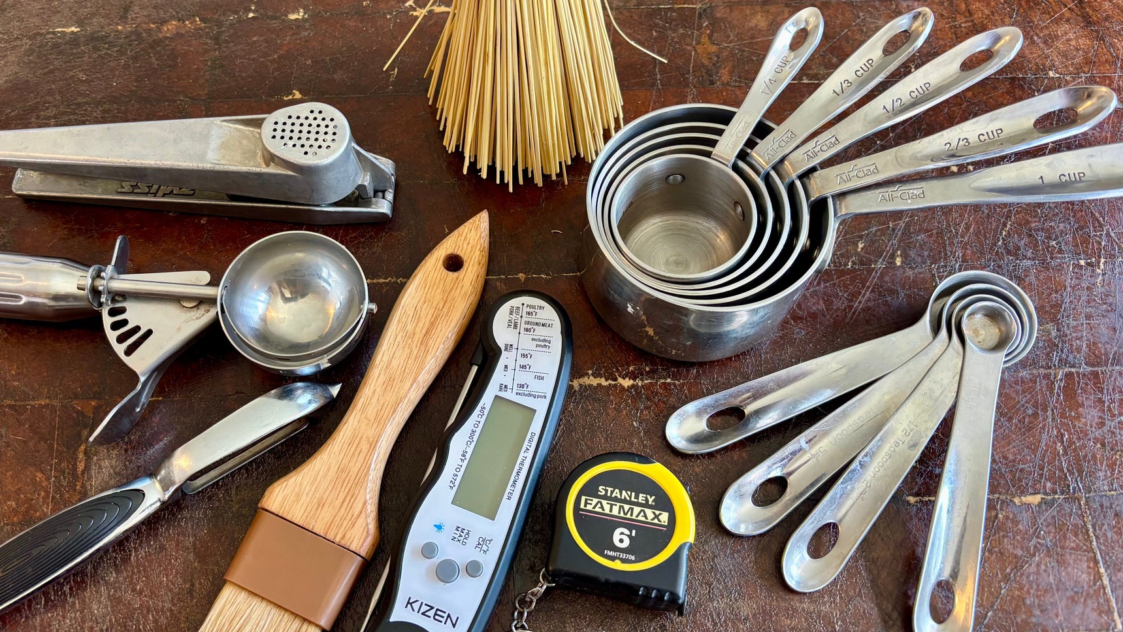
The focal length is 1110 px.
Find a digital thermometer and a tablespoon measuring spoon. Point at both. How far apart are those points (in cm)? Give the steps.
Digital thermometer: pixel (467, 506), depth ≈ 39.4 cm
Tablespoon measuring spoon: pixel (815, 376), depth ≈ 41.8 cm
Offset in the image plane ≈ 13.7 cm
Depth offset = 41.8 - 39.4 = 2.4 cm
Straight-line distance = √(offset in the image plane² + depth offset²) = √(13.7² + 2.4²) = 13.9 cm
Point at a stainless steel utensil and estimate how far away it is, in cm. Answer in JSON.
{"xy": [108, 515], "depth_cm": 39.4}
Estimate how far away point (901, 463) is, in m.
0.402
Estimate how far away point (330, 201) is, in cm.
44.9
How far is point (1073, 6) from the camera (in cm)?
50.4
